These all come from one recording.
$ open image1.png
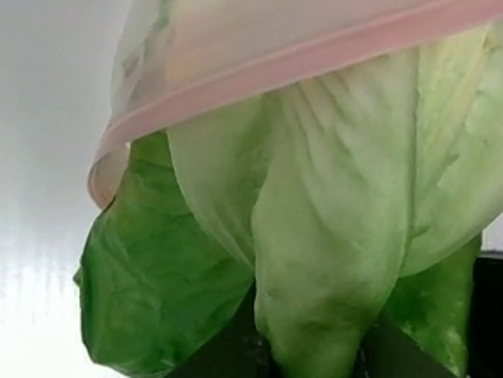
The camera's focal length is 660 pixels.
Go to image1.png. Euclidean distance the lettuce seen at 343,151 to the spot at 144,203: 5 cm
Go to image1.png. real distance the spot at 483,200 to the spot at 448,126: 2 cm
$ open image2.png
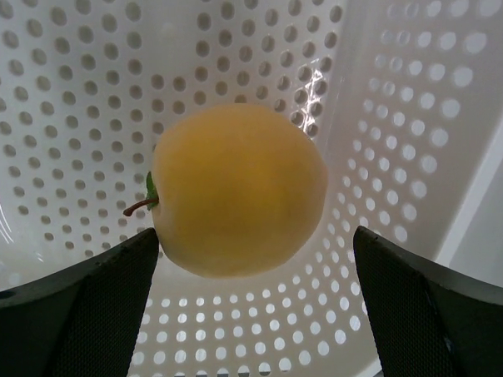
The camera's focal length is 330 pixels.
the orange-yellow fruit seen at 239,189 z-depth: 12 cm
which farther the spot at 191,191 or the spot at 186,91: the spot at 186,91
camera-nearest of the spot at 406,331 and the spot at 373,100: the spot at 406,331
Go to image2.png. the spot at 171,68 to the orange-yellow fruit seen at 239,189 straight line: 8 cm
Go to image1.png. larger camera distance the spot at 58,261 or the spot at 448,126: the spot at 58,261
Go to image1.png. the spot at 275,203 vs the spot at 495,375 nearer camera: the spot at 275,203
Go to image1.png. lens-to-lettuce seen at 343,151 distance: 10 cm
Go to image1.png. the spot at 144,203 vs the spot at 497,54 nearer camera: the spot at 497,54
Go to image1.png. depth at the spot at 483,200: 12 cm
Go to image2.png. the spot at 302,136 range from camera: 14 cm
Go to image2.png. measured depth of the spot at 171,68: 16 cm
